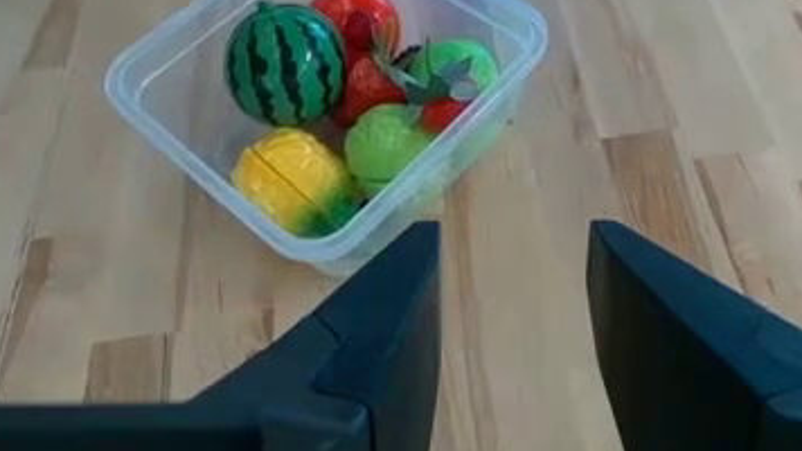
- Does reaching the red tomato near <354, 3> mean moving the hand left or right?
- Left!
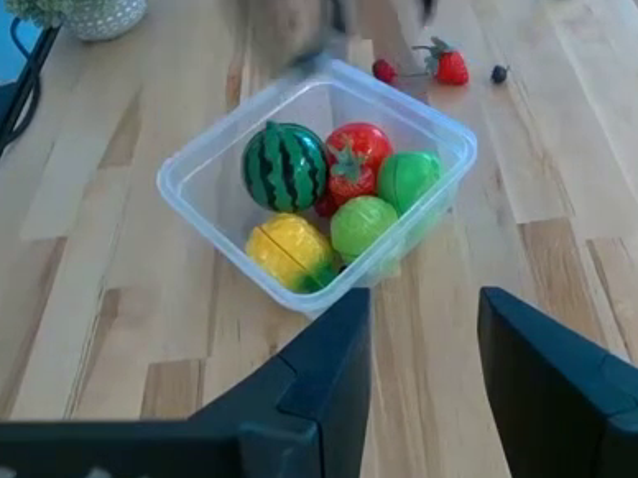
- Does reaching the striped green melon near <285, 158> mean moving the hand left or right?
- Left!
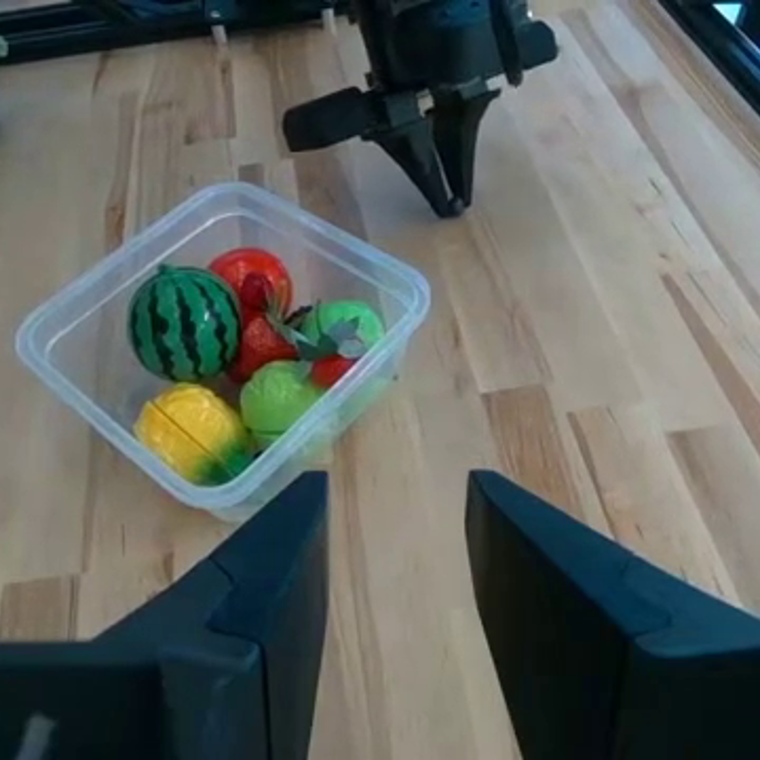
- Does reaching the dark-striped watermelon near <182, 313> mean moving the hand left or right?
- Left!
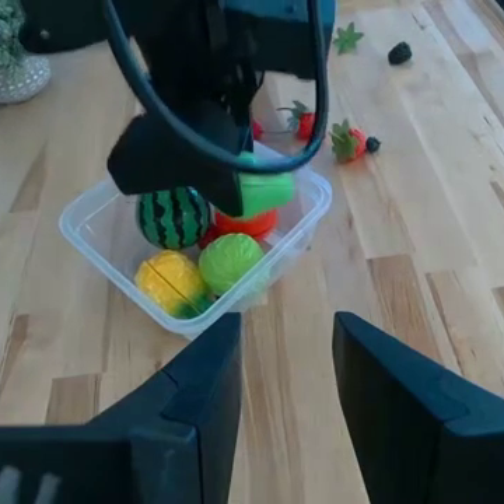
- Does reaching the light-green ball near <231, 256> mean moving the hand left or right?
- Left!
